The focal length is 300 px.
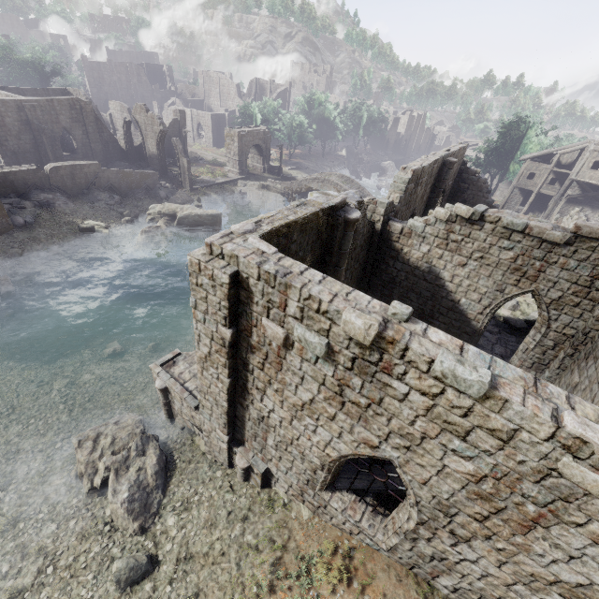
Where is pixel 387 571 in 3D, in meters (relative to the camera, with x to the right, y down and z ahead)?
(2.14, 6.59, 7.25)

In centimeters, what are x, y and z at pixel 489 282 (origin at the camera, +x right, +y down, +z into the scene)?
(790, -72, 1242)

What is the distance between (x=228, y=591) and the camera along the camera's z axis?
25.0ft

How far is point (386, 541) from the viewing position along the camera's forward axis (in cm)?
729

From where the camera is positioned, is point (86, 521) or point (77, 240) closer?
point (86, 521)

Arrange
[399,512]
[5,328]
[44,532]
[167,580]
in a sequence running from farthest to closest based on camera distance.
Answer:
[5,328], [44,532], [167,580], [399,512]

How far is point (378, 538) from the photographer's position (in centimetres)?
741

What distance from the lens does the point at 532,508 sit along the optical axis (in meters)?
4.50

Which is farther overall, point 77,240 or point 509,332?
point 77,240

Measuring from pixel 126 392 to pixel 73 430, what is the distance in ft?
8.23

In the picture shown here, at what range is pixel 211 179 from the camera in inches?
1655

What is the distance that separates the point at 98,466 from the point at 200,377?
5.57 metres

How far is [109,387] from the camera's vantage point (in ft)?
49.3

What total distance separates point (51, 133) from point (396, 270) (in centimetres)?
4050

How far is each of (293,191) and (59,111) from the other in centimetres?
2826

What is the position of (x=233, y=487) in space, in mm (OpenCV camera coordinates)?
(-2260, 6427, 10258)

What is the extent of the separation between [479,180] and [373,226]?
65.9 feet

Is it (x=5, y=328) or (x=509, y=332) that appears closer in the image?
(x=509, y=332)

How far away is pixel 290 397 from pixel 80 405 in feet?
41.0

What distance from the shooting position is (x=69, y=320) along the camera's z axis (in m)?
19.2

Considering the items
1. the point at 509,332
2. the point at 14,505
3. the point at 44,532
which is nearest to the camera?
the point at 44,532

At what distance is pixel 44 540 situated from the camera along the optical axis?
923cm

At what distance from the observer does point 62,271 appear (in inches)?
878
